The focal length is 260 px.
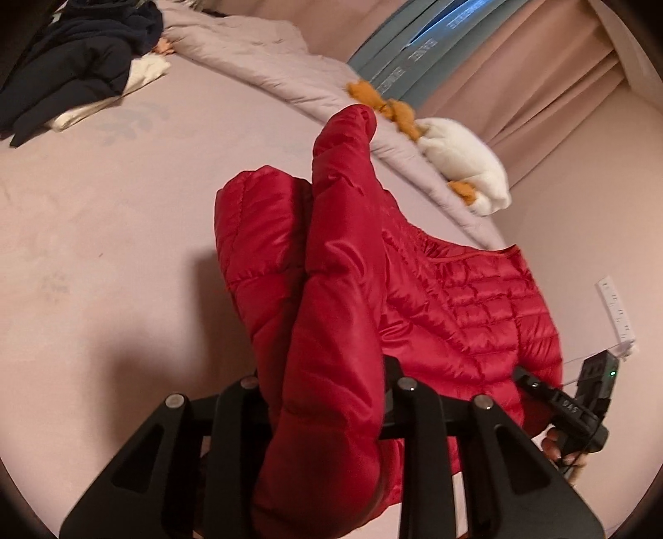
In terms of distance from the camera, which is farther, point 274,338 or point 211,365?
point 211,365

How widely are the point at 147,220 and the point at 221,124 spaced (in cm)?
23.9

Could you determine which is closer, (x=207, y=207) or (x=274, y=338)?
(x=274, y=338)

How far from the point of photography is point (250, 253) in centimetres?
10.1

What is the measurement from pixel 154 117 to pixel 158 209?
0.642 ft

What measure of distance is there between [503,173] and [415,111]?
65.1 centimetres

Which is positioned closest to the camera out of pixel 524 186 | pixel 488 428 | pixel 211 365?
pixel 488 428

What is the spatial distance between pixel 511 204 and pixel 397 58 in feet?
3.80

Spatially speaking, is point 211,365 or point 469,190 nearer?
point 211,365

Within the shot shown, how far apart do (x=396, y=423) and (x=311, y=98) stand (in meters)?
0.68

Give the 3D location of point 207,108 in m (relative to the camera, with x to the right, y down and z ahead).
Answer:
(-0.215, -0.284, 0.336)

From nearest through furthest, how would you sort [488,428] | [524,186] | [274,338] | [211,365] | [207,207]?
[488,428], [274,338], [211,365], [207,207], [524,186]

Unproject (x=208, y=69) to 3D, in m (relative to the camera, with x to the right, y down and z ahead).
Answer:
(-0.303, -0.495, 0.418)

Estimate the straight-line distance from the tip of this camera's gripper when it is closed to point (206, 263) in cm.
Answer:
14.4

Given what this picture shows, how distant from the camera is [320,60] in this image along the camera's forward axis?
87.1 centimetres

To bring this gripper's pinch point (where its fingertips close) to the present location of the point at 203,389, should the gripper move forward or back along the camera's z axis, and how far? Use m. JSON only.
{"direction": "forward", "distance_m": 0.022}

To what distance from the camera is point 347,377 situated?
0.197ft

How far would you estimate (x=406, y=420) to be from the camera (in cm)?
6.5

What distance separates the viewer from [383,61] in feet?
3.09

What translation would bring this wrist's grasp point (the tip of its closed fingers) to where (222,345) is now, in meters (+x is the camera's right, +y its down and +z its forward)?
(-0.085, 0.023, 0.050)

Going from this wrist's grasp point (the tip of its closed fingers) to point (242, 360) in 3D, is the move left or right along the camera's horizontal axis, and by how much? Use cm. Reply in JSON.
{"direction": "left", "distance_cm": 7.0}

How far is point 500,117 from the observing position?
103.0cm

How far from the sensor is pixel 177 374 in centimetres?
14.7

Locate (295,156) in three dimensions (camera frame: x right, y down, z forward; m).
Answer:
(-0.062, -0.198, 0.402)

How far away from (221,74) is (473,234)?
935 millimetres

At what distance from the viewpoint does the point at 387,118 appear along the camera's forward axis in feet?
2.72

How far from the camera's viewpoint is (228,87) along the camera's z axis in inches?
16.48
